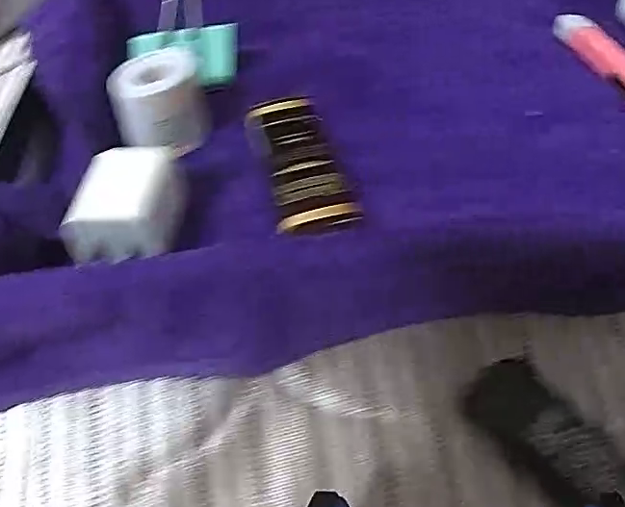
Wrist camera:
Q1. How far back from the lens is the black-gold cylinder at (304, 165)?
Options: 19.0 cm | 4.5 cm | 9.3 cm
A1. 19.0 cm

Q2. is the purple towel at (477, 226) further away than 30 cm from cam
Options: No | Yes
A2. No

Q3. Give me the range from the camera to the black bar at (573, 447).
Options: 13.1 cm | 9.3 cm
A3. 13.1 cm

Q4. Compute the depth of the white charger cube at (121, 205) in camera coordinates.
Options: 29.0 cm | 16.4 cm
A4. 16.4 cm

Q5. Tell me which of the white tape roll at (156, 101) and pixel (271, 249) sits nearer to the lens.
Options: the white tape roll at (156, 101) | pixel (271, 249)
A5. pixel (271, 249)

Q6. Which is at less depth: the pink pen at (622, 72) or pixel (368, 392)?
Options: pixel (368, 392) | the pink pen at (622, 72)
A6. pixel (368, 392)

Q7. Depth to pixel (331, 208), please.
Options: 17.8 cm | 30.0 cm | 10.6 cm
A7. 17.8 cm

